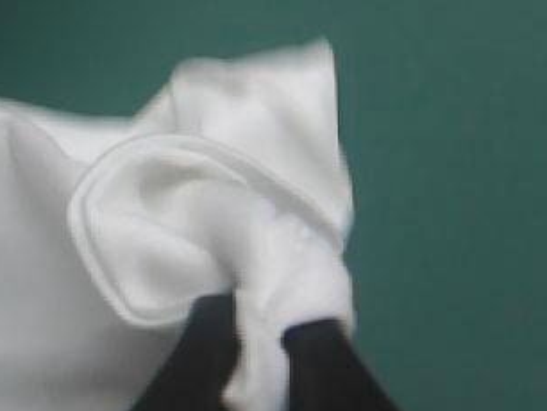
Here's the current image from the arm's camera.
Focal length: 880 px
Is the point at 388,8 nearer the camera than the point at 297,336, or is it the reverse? the point at 297,336
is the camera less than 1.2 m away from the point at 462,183 yes
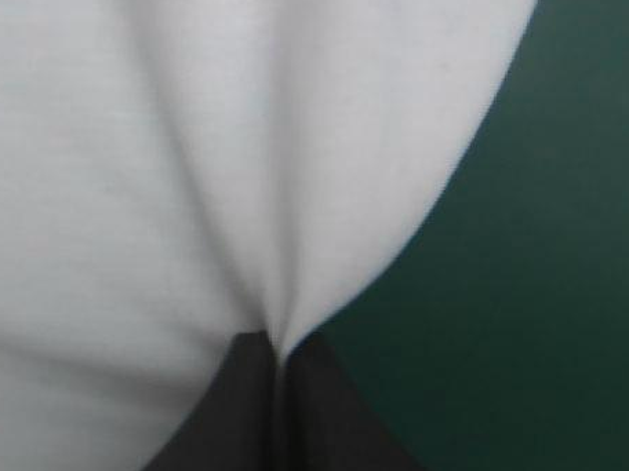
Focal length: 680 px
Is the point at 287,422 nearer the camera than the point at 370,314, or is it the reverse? the point at 287,422
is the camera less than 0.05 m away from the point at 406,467 no
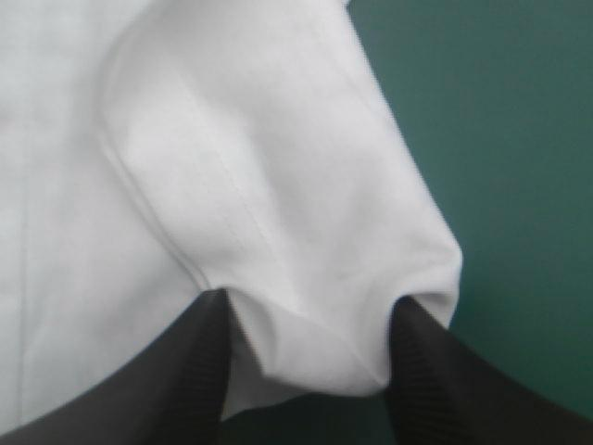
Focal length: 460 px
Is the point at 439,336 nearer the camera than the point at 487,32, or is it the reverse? the point at 439,336
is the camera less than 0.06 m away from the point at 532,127 no
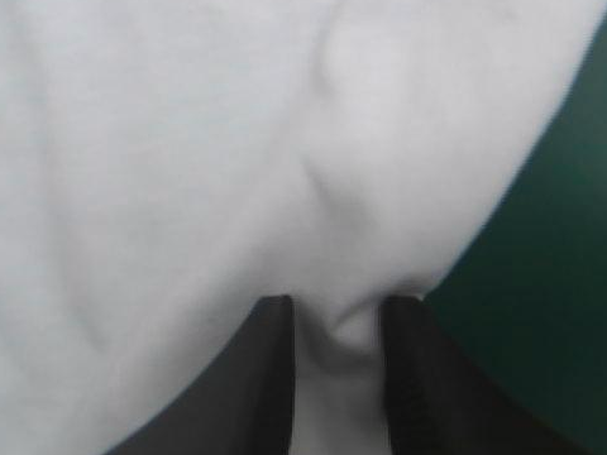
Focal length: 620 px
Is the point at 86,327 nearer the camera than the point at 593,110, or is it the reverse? the point at 593,110
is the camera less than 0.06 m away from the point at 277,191 no
